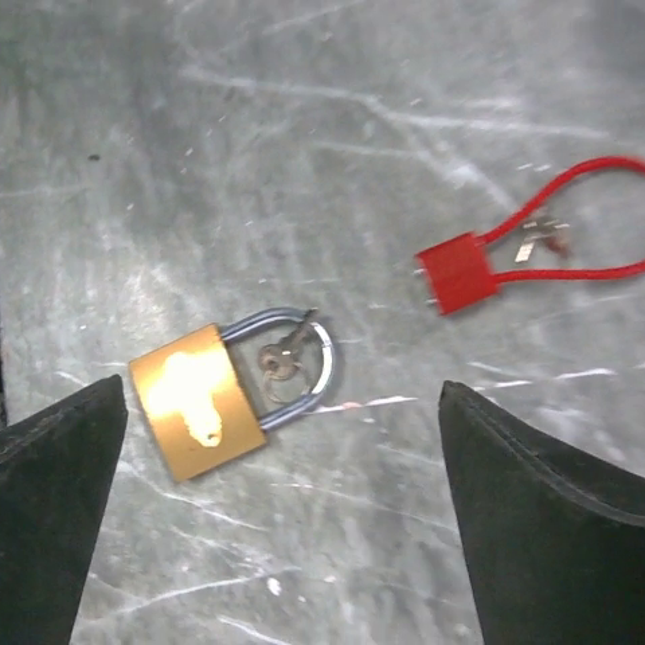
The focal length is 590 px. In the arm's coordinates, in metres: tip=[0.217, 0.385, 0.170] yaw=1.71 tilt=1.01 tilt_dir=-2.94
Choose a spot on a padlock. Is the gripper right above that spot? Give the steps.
Padlock: at (206, 423)
Going straight down, the gripper lands at: (320, 396)
Offset right in the picture ≈ -0.057 m
Offset up in the picture ≈ -0.014 m
Picture right, in the arm's axes = (cos(yaw), sin(yaw)) = (cos(1.71), sin(1.71)) = (-0.139, 0.990)
Picture up, in the arm's axes = (-sin(yaw), cos(yaw)) = (-0.990, -0.139)
Move = offset right × picture right + offset up × picture up = -0.057 × (-0.139, 0.990) + (-0.014) × (-0.990, -0.139) = (0.022, -0.054) m
Target = tip + move = (0.217, 0.385) + (0.022, -0.054) = (0.239, 0.331) m
Length of the move = √(0.022² + (-0.054)²) = 0.058 m
Lined up (within 0.02 m)? 0.058 ≥ 0.02, so no
